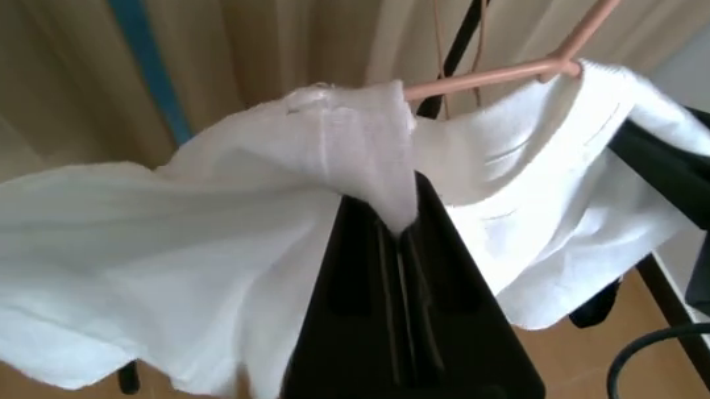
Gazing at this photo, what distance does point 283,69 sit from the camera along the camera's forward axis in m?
0.817

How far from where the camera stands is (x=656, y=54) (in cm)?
104.2

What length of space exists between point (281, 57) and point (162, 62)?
0.667ft

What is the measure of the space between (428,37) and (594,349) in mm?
1083

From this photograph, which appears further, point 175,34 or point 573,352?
point 573,352

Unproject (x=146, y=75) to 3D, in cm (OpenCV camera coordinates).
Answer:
(-34.7, -20.7, 70.8)

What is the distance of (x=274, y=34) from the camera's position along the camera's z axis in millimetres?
730

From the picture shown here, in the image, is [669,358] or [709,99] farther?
[669,358]

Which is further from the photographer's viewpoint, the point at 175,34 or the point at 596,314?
the point at 596,314

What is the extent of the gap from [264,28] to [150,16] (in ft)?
0.581

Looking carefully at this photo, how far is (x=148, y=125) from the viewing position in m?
0.826

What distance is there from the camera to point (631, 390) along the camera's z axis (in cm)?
124.6

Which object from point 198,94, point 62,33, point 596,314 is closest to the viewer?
point 62,33

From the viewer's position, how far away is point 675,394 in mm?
1246

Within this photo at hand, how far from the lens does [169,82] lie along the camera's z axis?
733 millimetres

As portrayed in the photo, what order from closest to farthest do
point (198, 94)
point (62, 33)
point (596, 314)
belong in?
1. point (62, 33)
2. point (198, 94)
3. point (596, 314)

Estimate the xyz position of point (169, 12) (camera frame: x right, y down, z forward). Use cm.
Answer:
(-26.7, -27.0, 61.1)

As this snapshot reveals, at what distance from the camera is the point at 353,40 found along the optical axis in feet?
2.640

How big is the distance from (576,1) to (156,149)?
0.925 meters

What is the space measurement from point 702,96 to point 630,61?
0.183 meters

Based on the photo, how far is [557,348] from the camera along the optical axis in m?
1.298

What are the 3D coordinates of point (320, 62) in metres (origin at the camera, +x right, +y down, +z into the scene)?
(-0.067, -0.269, 0.836)

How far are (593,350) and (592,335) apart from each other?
0.048 m
